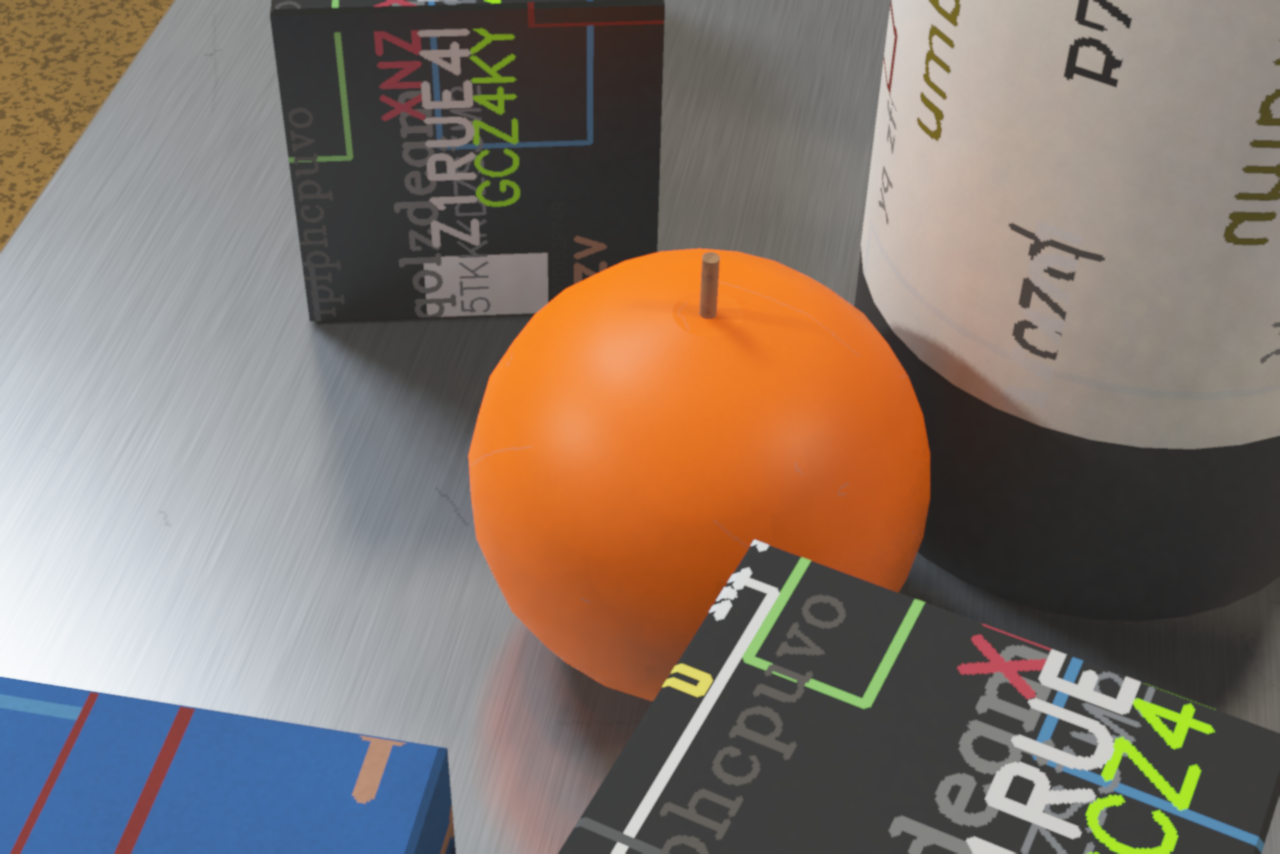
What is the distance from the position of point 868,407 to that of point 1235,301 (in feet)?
0.177

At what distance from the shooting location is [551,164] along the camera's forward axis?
351 mm

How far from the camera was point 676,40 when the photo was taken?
1.468ft

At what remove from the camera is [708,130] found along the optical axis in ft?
1.383

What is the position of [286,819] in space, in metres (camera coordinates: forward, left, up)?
(0.201, 0.037, -0.041)

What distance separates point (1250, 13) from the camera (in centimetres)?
24.2

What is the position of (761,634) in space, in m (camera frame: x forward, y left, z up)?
(0.216, -0.014, -0.023)

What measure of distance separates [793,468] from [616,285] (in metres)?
0.041

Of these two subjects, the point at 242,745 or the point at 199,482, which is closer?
the point at 242,745

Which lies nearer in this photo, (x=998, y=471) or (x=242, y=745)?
(x=242, y=745)

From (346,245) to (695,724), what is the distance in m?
0.177

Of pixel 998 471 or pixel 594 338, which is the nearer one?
pixel 594 338

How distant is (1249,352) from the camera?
11.05 inches

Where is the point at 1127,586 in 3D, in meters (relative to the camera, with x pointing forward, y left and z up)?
(0.315, -0.080, -0.026)

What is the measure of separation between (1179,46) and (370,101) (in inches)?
5.83

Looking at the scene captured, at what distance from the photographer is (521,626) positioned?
318 mm

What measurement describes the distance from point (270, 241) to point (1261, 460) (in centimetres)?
19.9

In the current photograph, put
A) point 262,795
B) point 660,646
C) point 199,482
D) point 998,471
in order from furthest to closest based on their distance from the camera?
point 199,482, point 998,471, point 660,646, point 262,795

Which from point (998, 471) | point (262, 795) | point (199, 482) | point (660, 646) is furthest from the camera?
point (199, 482)

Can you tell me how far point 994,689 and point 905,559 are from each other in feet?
0.243

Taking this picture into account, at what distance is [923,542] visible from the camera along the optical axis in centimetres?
32.9

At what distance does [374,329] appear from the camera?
0.371 meters

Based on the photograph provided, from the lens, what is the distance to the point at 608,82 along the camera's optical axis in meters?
0.339
